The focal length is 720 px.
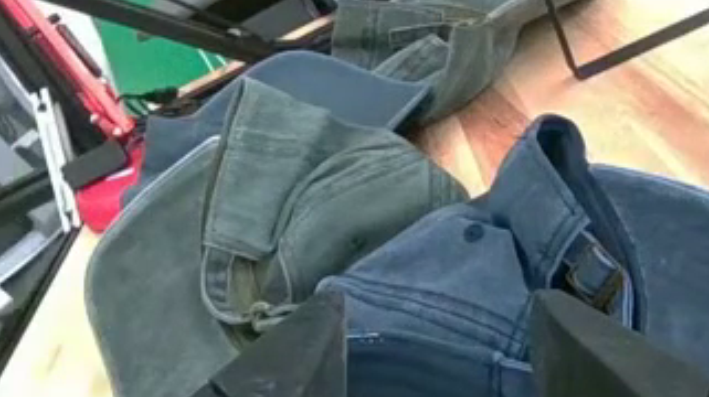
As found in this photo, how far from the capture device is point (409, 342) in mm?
277

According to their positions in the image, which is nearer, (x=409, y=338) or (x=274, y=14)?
(x=409, y=338)

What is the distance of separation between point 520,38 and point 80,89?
0.383m

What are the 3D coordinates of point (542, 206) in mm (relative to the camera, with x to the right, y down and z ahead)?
(79, 3, 296)

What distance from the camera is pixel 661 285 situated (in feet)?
0.853

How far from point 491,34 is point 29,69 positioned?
45.8cm

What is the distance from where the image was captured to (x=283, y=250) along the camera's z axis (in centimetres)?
39.5

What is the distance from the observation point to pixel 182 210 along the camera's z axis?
1.416 feet

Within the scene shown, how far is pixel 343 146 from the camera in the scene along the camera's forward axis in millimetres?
431

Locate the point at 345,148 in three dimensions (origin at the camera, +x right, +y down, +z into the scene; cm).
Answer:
(-0.5, -3.0, 42.9)

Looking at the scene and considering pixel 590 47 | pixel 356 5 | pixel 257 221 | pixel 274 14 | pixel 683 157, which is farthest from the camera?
pixel 274 14

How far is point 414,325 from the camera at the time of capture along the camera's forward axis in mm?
285

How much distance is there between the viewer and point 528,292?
0.940 ft

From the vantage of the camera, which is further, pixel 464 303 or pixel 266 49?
pixel 266 49

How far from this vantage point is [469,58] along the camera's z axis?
0.491 meters

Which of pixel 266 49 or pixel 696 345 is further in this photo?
pixel 266 49

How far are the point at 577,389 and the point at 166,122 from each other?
19.34 inches

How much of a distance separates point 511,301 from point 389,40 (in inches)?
14.77

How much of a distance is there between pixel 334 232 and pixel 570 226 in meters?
0.143

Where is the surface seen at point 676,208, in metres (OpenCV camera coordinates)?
(0.121, 0.004, 0.262)

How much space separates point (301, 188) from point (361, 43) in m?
0.247

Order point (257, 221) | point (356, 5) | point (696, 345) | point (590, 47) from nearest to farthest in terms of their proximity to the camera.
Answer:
point (696, 345) < point (257, 221) < point (590, 47) < point (356, 5)

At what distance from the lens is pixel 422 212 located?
383 millimetres
